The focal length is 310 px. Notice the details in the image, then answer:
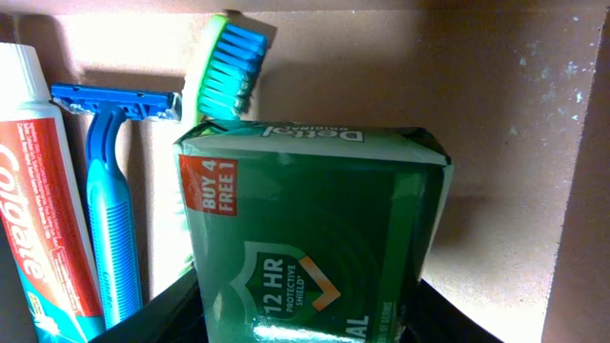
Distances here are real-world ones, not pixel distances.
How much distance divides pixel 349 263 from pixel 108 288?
9.4 centimetres

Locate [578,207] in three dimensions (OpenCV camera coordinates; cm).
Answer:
(8.5, 1.1, 9.4)

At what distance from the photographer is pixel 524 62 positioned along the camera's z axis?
0.293 feet

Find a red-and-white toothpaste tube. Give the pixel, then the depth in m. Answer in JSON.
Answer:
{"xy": [34, 191], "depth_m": 0.098}

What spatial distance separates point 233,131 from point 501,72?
8.1 centimetres

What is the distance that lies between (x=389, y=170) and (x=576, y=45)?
78mm

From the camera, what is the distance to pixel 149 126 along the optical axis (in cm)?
10.6

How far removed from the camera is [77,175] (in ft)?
0.368

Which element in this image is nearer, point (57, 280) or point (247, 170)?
point (247, 170)

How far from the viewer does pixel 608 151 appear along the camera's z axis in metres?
0.088

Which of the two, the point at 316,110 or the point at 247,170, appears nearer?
the point at 247,170

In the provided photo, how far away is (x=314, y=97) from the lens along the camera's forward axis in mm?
99

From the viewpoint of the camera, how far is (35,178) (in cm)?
9.7

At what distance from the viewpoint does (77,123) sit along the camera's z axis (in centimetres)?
10.8

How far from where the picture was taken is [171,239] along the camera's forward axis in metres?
0.115

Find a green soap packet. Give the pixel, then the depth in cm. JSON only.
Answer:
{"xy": [315, 219], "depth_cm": 5.8}

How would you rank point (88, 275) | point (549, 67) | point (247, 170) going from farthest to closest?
1. point (88, 275)
2. point (549, 67)
3. point (247, 170)

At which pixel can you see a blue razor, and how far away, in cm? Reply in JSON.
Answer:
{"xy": [109, 219], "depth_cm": 10.0}

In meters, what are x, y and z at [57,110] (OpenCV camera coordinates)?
(-0.081, -0.020, 0.102)
